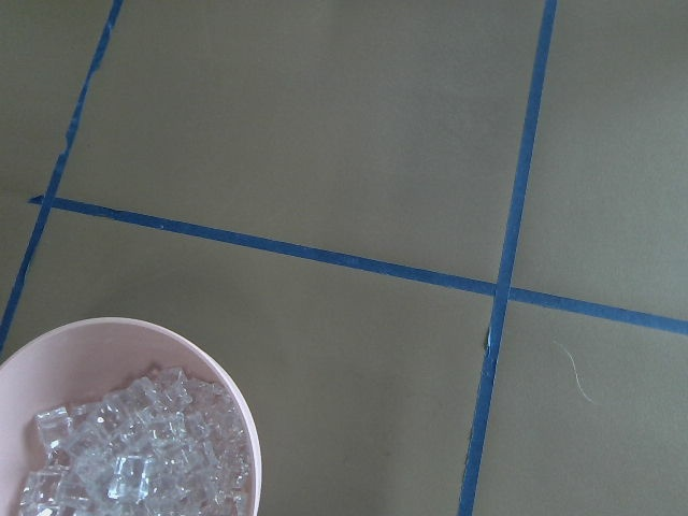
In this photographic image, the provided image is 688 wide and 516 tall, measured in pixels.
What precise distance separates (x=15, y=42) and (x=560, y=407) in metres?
0.59

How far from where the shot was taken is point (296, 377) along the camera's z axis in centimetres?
39.3

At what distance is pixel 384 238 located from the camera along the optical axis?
408 mm

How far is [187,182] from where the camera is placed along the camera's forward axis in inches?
17.18

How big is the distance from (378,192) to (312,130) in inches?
3.23

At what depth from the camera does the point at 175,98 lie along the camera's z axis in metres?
0.45

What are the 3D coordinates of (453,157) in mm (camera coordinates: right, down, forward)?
(90, -83, 415)

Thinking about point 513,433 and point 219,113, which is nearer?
point 513,433

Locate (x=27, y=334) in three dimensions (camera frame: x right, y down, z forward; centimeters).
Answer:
(-27.2, 6.7, 42.5)

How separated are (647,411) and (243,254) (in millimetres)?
332

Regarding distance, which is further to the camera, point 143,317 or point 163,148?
point 163,148

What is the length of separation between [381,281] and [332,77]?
18.7cm

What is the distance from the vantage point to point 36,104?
46.9 cm

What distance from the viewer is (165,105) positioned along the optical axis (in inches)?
17.85

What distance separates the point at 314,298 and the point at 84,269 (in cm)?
20.4

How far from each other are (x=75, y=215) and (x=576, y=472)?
18.04 inches

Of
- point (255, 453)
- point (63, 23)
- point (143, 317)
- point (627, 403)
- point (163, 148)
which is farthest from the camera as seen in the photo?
point (63, 23)

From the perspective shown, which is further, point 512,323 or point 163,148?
point 163,148

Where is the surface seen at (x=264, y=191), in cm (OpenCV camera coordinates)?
(-6.9, -5.5, 42.7)

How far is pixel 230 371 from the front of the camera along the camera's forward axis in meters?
0.40

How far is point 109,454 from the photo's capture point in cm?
34.9

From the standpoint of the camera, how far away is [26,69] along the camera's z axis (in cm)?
47.8

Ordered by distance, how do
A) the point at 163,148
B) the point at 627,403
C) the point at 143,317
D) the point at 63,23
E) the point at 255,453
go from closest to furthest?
the point at 255,453
the point at 627,403
the point at 143,317
the point at 163,148
the point at 63,23
